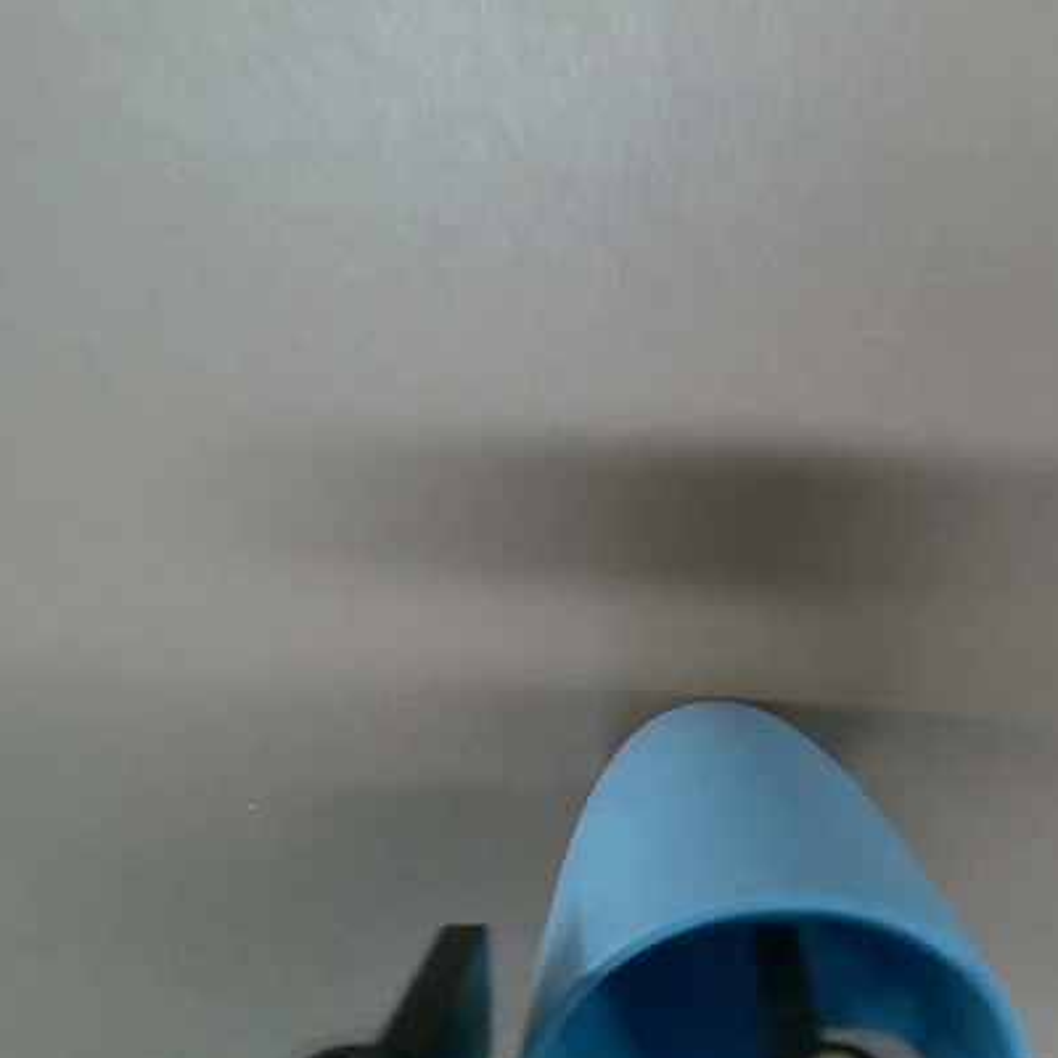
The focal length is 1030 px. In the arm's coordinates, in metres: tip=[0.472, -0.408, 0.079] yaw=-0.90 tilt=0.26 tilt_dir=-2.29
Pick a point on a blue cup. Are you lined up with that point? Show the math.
Blue cup: pixel (720, 823)
Where the gripper would land: (617, 789)
Error right in the image ≈ 0.018 m
Error up in the image ≈ 0.021 m (measured parallel to the ground, though from here the point appears below the landing spot)
Image right, in the arm's axes = (cos(yaw), sin(yaw)) = (cos(-0.90), sin(-0.90)) = (0.622, -0.783)
Image up, in the arm's axes = (-sin(yaw), cos(yaw)) = (0.783, 0.622)
Move = error right * image right + error up * image up = 0.018 * (0.622, -0.783) + 0.021 * (0.783, 0.622) = (0.028, -0.001) m
Goal = tip + move = (0.472, -0.408) + (0.028, -0.001) = (0.500, -0.409) m
Length of the move = sqrt(0.028^2 + (-0.001)^2) = 0.028 m
Lined up (within 0.02 m)? 0.028 >= 0.02, so no
